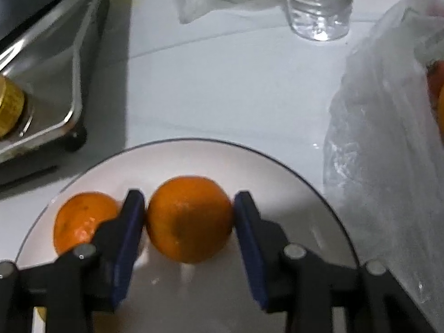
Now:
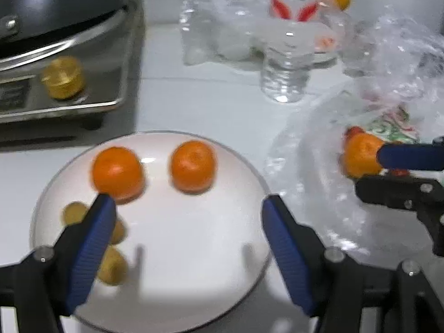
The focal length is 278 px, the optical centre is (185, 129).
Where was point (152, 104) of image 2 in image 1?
[147, 90]
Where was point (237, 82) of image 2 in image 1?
[255, 26]
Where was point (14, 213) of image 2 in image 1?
hidden
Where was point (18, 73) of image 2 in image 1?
out of view
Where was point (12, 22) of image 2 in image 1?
out of view
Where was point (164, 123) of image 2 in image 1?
[165, 115]
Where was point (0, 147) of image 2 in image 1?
out of view
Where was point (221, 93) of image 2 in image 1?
[238, 48]
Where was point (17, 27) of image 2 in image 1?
out of view
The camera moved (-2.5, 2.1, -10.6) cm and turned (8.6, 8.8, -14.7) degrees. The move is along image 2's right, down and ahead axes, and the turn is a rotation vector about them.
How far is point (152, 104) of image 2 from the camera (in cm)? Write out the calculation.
In image 1: (147, 90)
Lens distortion: small
Without the rotation = (147, 90) rotated by (-8.6, -8.8, 14.7) degrees = (110, 117)
Shift in x = 110 - 152 = -42 px
Pixels from centre = 110 - 185 = -75 px
Depth = (focal length * move right - pixels from centre * move ahead) / shift = (278 * (-2.5) - (-75) * (-10.6)) / (-42) = (-695 - 795) / (-42) = -1490 / (-42) = 35.5 cm
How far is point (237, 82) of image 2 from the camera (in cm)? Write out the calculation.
In image 1: (255, 26)
Lens distortion: too large to triangulate
Depth by eye: about 39.0 cm
